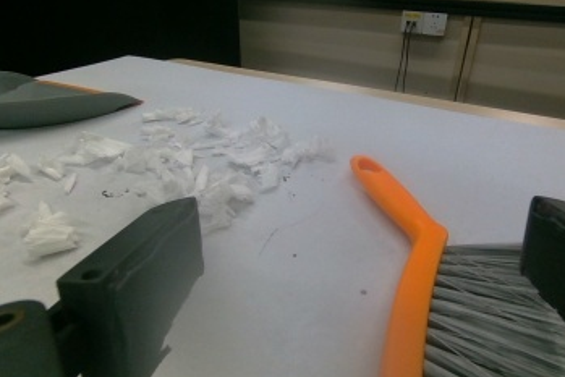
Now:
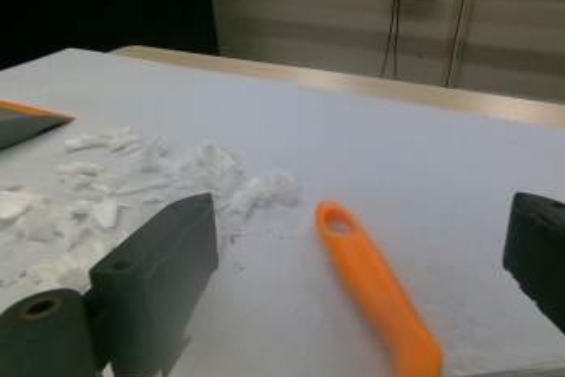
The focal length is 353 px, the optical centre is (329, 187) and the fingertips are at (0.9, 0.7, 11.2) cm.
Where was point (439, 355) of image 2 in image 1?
[446, 233]
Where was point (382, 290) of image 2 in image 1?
[404, 202]
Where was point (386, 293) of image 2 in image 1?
[407, 204]
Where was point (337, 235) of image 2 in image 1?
[368, 172]
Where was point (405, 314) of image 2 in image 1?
[422, 215]
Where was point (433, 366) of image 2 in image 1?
[442, 241]
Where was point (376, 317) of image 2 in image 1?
[399, 219]
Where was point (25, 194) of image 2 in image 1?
[120, 143]
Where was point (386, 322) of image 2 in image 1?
[407, 220]
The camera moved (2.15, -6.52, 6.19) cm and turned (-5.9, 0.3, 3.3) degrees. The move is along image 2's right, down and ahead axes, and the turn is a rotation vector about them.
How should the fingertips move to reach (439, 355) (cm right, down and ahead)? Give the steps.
In image 1: (446, 233)
Lens distortion: small
Corrected for the turn = (446, 233) rotated by (5.9, -0.3, -3.3) degrees = (445, 190)
Parallax in y = 190 - 355 = -165 px
Pixels from centre = 190 - 187 = 3 px
Depth = (focal length × move down - pixels from centre × move ahead) / parallax = (353 × (-6.52) - 3 × 6.19) / (-165) = (-2301.56 - 18.57) / (-165) = -2320.13 / (-165) = 14.1 cm
Right of the camera = (x - centre x) × depth / focal length = (439 - 329) × 14.1 / 353 = 4.4 cm
Down from the camera = (y - centre y) × depth / focal length = (355 - 187) × 14.1 / 353 = 6.7 cm
Offset = (right, down, depth) - fingertips = (4.4, 6.7, 14.1) - (0.9, 0.7, 11.2) = (3.5, 6.0, 2.9) cm
Is that point where the fingertips would close? no
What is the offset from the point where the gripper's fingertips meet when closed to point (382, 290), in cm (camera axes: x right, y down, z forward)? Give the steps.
In image 1: (404, 202)
Lens distortion: small
Corrected for the turn = (404, 202) rotated by (5.9, -0.3, -3.3) degrees = (402, 161)
Parallax in y = 161 - 290 = -129 px
Pixels from centre = 161 - 187 = -26 px
Depth = (focal length × move down - pixels from centre × move ahead) / parallax = (353 × (-6.52) - (-26) × 6.19) / (-129) = (-2301.56 - (-160.94)) / (-129) = -2140.62 / (-129) = 16.6 cm
Right of the camera = (x - centre x) × depth / focal length = (382 - 329) × 16.6 / 353 = 2.5 cm
Down from the camera = (y - centre y) × depth / focal length = (290 - 187) × 16.6 / 353 = 4.8 cm
Offset = (right, down, depth) - fingertips = (2.5, 4.8, 16.6) - (0.9, 0.7, 11.2) = (1.6, 4.1, 5.4) cm
Is that point where the fingertips would close? no
